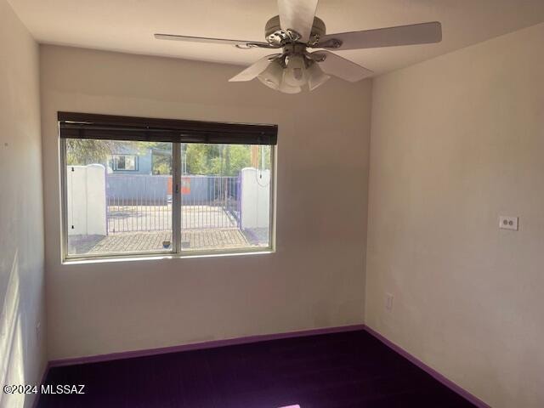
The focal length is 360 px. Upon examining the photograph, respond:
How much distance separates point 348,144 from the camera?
3.41m

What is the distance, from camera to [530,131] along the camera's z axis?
2.11 metres

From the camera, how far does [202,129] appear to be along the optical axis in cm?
301

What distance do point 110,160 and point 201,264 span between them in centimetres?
113

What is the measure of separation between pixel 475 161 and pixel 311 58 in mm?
1437

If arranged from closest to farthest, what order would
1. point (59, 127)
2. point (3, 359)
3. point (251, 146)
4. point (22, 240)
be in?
point (3, 359) < point (22, 240) < point (59, 127) < point (251, 146)

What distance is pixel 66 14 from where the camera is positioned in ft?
6.75

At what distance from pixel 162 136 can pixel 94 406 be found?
1.97m

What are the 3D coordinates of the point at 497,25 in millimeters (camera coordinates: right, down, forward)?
(1319, -1041, 2107)

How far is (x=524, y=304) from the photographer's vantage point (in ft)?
7.02

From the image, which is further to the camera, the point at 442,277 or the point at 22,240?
the point at 442,277

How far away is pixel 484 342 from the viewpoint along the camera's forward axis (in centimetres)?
239

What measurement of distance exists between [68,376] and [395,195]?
2.96 meters

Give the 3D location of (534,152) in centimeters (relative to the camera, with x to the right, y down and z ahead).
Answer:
(152, -30, 209)

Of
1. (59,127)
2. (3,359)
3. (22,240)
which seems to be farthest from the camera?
(59,127)

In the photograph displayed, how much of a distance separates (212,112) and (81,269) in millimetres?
1630

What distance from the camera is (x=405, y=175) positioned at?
120 inches

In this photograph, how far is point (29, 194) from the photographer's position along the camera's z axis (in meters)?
2.29

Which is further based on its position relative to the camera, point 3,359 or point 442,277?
point 442,277

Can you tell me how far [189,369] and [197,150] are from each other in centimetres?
177

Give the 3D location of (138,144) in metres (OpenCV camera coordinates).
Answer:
(-1.09, -0.48, 2.94)

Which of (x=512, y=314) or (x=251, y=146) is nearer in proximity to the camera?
(x=512, y=314)

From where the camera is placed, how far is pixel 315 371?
2838mm
